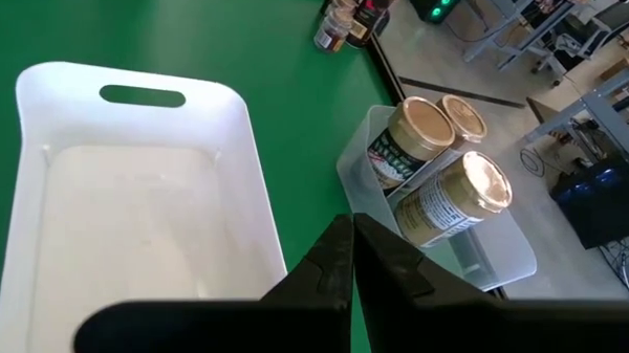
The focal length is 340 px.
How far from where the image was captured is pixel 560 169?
272.4cm

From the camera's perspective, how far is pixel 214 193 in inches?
11.84

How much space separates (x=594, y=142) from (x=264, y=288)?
3.170 meters

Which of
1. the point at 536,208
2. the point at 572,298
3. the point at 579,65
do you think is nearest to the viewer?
the point at 572,298

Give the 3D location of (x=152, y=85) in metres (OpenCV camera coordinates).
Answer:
(-0.116, -0.065, 0.242)

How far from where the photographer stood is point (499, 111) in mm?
2779

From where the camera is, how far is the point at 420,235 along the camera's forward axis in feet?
1.122

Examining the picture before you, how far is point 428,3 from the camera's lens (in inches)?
121.57

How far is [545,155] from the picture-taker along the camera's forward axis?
9.008 ft

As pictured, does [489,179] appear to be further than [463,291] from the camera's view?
Yes

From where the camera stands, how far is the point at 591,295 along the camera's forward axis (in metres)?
2.022

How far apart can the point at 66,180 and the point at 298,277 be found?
260 mm

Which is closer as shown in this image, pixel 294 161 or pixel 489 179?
pixel 489 179

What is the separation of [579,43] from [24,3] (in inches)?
170.04

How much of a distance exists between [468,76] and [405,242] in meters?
3.182

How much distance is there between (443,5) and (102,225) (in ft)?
11.490

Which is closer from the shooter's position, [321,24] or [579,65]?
[321,24]

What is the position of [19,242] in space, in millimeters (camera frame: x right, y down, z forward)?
(-164, 37, 188)

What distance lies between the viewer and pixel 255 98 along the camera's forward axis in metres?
0.392

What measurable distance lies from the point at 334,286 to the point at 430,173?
0.327 meters

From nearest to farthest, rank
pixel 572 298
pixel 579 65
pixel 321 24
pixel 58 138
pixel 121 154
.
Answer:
pixel 58 138
pixel 121 154
pixel 321 24
pixel 572 298
pixel 579 65

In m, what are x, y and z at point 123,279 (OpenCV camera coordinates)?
(-0.133, 0.071, 0.235)

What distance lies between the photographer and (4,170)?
23.8cm
